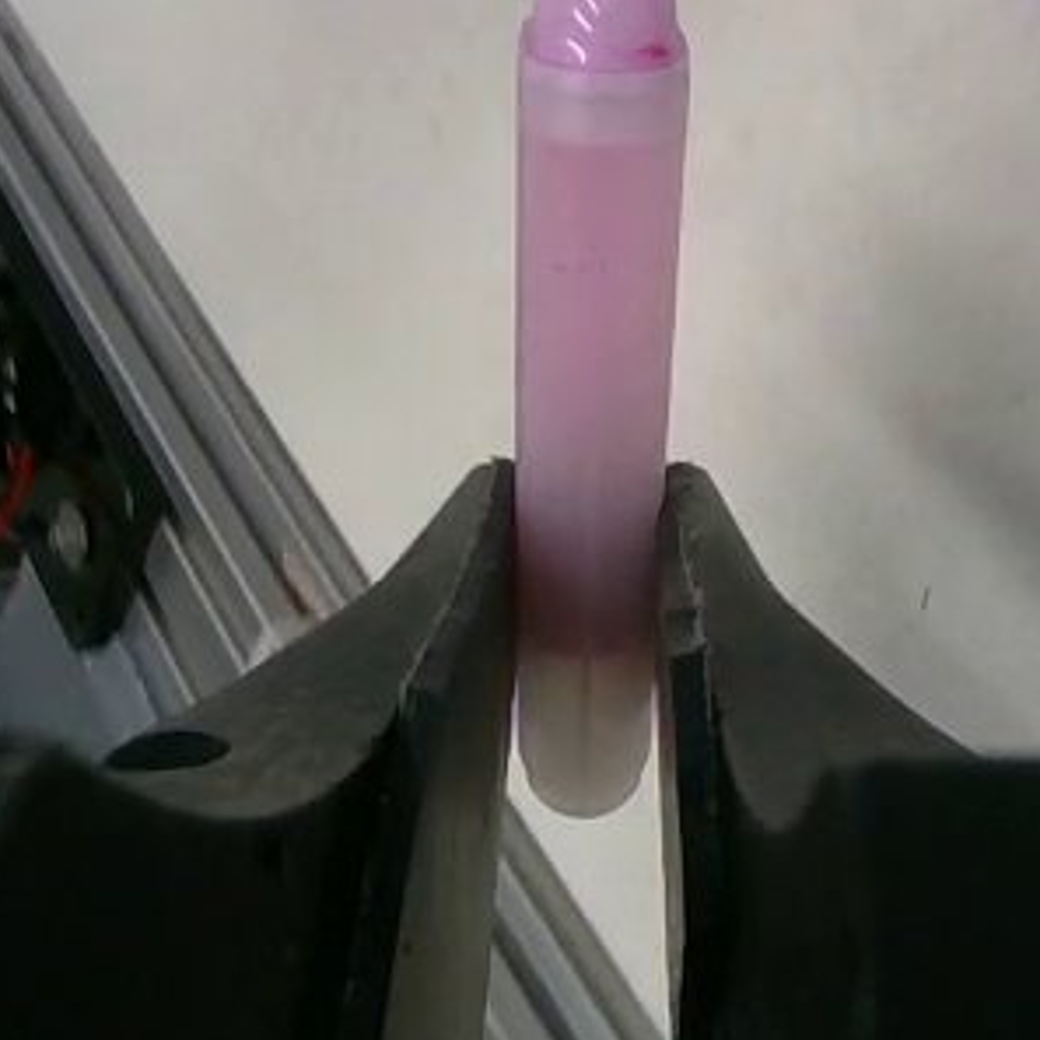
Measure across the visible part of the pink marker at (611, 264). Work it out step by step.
True size ≈ 1.4 cm
Edges: (520, 263), (678, 265)
Size in the image = √((678 − 520)² + (265 − 263)²) = 158 px
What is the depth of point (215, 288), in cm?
35.7
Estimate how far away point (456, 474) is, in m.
0.28
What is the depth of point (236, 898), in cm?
4.8
